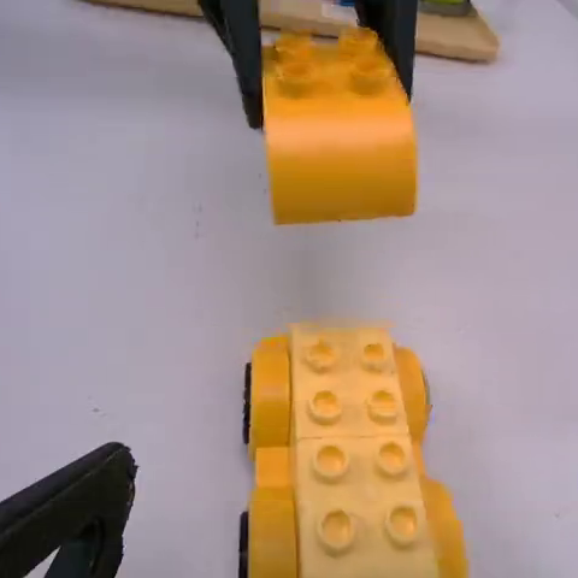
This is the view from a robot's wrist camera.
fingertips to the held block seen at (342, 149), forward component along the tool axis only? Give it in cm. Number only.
2.8

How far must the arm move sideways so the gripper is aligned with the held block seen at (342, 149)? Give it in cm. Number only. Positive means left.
0.4

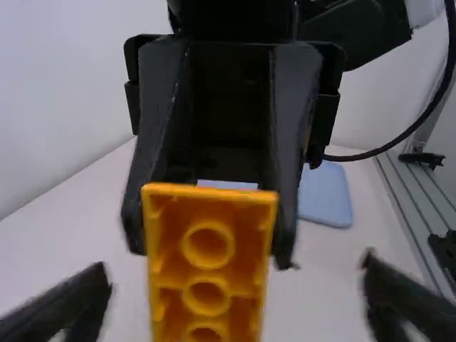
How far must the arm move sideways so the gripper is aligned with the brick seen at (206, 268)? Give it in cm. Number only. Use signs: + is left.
0.7

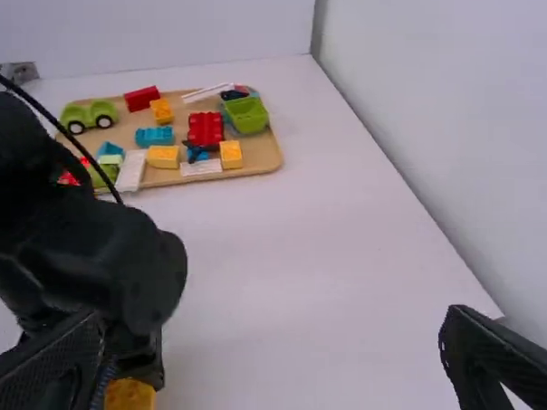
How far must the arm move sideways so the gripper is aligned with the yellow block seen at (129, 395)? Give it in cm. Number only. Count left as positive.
12.6

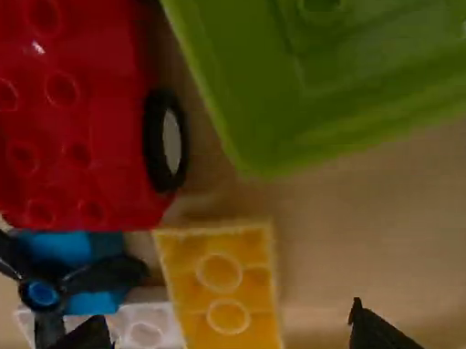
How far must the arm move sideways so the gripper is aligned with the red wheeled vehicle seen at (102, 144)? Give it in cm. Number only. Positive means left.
2.9

